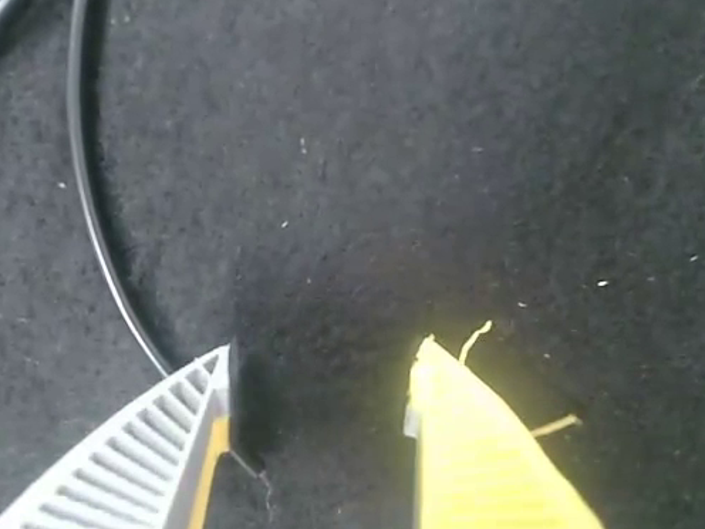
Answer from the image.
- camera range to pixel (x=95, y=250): 122 millimetres
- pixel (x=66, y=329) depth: 124 millimetres
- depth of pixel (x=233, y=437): 130 millimetres
